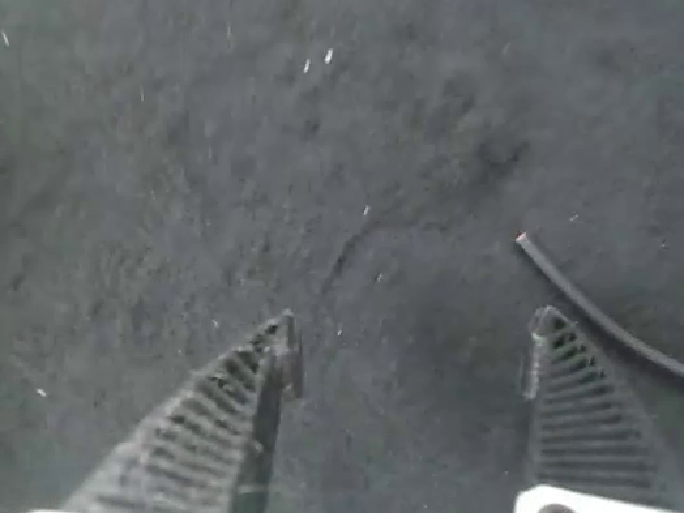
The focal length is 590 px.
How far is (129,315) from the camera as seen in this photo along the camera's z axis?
17.0cm

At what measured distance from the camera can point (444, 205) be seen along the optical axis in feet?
0.548

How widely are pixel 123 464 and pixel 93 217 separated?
0.100m

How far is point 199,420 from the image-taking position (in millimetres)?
97

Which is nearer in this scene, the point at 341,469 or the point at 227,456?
the point at 227,456

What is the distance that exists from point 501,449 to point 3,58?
18.0cm

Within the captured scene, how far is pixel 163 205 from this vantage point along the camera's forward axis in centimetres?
17.0

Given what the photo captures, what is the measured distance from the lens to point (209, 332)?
0.169 m

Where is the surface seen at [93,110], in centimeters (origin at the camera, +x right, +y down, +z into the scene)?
(-7.0, -4.2, 17.1)

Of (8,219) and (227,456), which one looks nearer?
(227,456)

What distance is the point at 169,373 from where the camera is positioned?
0.169 m

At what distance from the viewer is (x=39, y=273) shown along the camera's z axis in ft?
0.561

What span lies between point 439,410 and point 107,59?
0.449ft

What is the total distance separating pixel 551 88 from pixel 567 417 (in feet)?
0.337

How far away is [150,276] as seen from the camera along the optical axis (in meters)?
0.170

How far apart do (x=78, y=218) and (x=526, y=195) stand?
0.127m

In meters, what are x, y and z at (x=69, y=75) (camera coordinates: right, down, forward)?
(-0.077, -0.052, 0.171)

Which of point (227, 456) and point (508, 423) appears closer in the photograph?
point (227, 456)

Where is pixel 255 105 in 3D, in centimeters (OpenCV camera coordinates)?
(-2.5, -4.3, 16.9)

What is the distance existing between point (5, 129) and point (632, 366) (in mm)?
189

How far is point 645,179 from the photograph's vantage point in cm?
16.5
